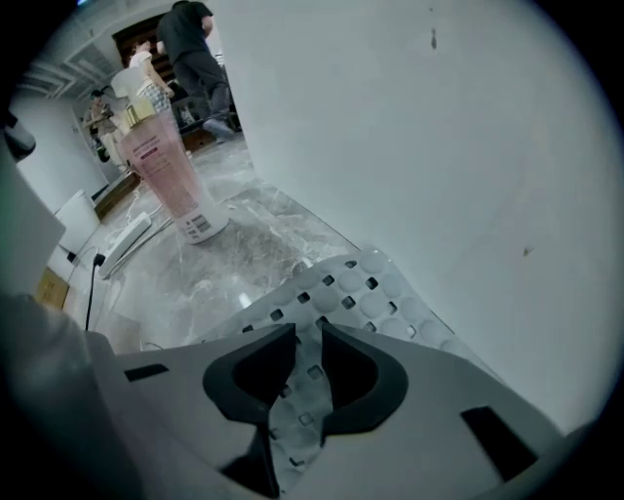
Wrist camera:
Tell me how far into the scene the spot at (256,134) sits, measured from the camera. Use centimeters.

21.6 centimeters

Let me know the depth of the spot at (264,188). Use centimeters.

28.7 centimeters

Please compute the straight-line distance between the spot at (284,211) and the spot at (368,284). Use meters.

0.167 meters

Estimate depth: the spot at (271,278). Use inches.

6.1 inches

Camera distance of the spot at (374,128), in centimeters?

7.5 centimeters

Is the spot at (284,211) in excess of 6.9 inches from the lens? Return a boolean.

True

